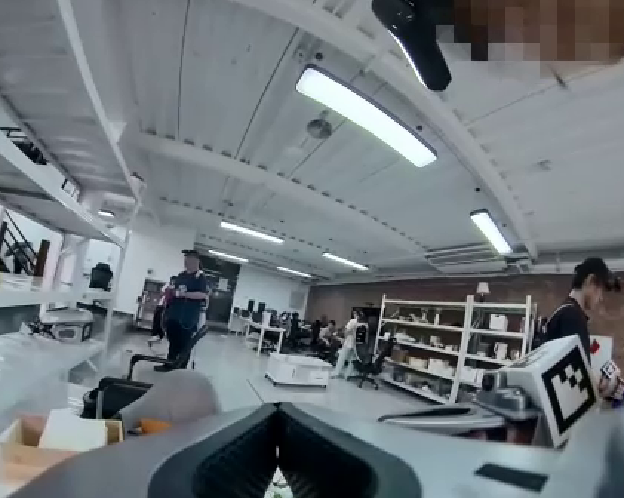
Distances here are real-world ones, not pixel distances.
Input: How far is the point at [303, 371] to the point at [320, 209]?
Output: ~2.50 metres
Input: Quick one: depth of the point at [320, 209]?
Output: ~3.37 metres
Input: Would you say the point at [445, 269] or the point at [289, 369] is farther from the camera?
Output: the point at [445, 269]
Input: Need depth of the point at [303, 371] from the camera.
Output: ~3.15 metres
